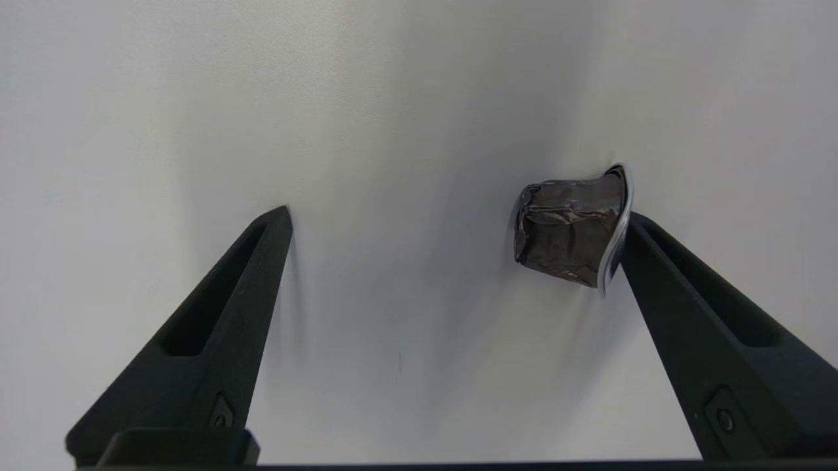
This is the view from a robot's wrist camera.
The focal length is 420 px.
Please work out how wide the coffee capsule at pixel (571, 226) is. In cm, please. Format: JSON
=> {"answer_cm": 3.0}
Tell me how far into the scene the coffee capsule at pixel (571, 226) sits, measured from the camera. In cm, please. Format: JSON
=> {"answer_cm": 10.7}
